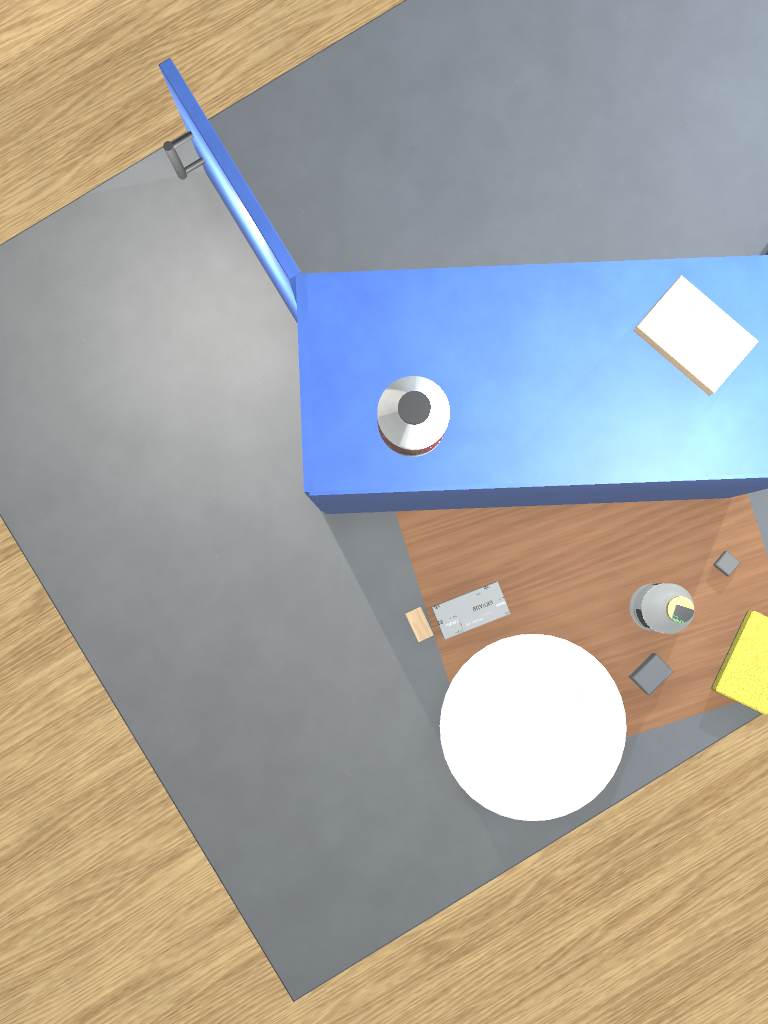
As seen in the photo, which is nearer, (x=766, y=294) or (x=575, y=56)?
(x=766, y=294)

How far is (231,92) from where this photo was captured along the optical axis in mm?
3227

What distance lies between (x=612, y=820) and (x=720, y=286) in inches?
56.54

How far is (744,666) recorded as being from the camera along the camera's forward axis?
241.6 centimetres

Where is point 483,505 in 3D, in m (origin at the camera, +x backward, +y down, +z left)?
(-2.381, -0.008, -0.121)

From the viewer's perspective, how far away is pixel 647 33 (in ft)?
8.148

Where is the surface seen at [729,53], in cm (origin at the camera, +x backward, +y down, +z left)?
(-248.2, -58.3, -44.0)

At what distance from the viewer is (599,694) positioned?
8.008 ft

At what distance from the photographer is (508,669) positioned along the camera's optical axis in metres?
2.446

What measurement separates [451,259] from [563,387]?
574 millimetres

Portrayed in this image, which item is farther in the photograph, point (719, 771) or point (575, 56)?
point (719, 771)

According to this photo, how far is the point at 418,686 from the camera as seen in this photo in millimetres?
2454

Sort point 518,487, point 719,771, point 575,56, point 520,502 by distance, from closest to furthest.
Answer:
1. point 518,487
2. point 520,502
3. point 575,56
4. point 719,771

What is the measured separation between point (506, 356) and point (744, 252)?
0.651 m

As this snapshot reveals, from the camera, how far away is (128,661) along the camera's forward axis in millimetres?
2455

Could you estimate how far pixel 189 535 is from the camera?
2.461 metres

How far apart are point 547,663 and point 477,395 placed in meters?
0.600

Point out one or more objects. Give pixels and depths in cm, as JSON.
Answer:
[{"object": "box", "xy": [470, 610], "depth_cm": 242.4}]
